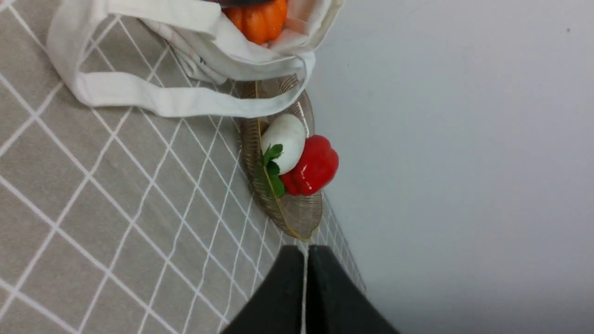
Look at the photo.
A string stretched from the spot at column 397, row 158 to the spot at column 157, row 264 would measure 48.8 cm.
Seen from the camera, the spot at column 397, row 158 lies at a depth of 70.9 cm.
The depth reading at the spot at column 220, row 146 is 43.6 cm.
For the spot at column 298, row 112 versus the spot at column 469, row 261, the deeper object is the spot at column 469, row 261.
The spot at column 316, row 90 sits 64.5 cm from the camera.
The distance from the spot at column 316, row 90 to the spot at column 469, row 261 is 48.5 cm.
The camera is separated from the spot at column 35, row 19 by 24.4 cm.
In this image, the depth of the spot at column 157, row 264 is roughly 31.3 cm.
